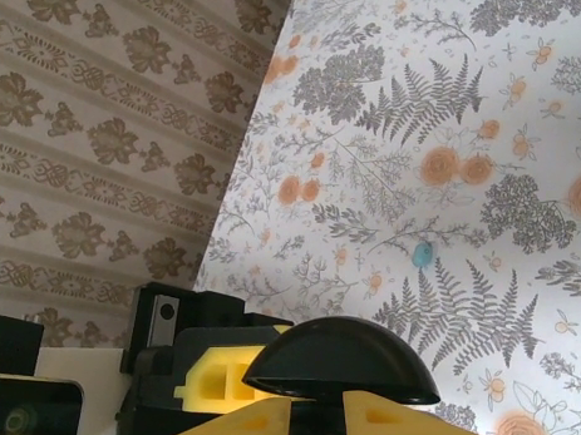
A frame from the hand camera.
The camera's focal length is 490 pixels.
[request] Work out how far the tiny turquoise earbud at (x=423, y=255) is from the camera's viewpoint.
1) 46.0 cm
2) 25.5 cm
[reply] 1
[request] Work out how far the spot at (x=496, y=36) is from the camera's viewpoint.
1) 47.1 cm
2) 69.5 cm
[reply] 1
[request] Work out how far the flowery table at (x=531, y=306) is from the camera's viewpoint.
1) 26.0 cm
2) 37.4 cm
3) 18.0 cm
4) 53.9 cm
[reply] 2
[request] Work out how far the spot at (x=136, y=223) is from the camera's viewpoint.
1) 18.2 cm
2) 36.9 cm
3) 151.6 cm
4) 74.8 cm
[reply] 4
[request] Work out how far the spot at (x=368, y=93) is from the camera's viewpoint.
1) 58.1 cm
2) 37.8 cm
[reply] 1
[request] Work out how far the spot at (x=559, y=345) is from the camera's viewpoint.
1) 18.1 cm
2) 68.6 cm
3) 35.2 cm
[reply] 3
